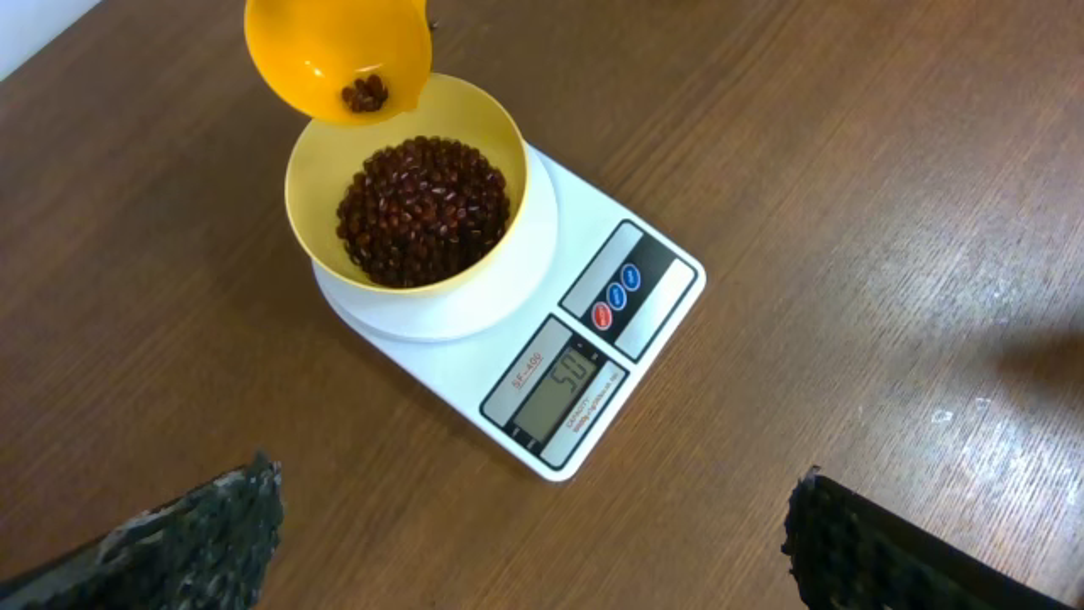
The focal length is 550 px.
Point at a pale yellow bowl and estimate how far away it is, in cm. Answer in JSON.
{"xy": [424, 212], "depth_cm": 29.9}
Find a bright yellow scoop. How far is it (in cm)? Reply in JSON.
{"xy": [336, 60], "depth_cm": 22.5}
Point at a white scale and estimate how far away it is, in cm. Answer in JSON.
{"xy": [559, 356], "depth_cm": 30.8}
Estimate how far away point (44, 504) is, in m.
0.308
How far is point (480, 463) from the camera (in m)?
0.311
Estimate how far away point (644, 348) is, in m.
0.313
